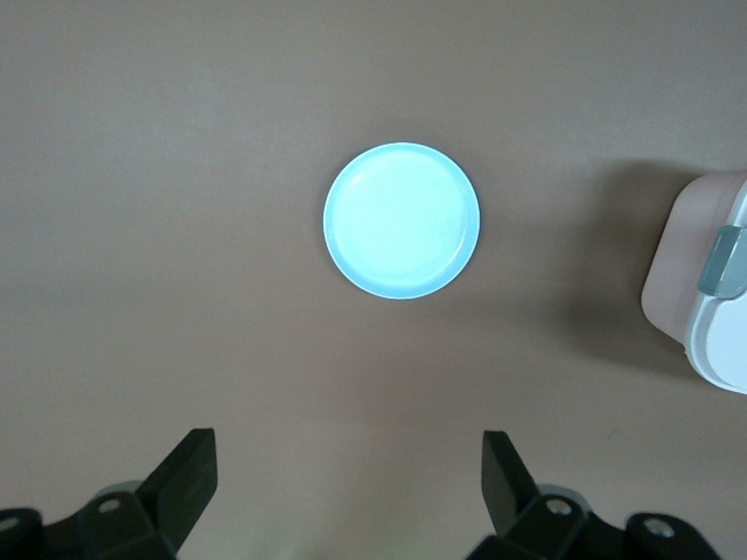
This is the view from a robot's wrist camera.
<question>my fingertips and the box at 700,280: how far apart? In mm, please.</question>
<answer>414 mm, roughly.</answer>
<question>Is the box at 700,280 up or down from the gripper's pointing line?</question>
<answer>It's up in the gripper's frame.</answer>
